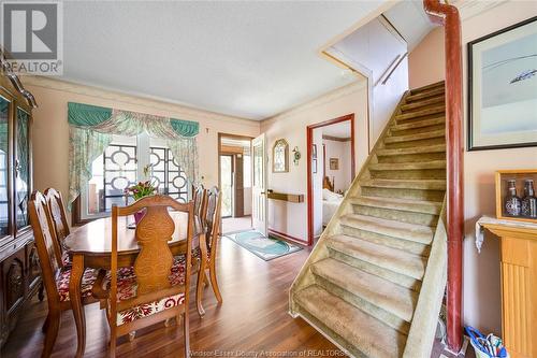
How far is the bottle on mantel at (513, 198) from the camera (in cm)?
130.5
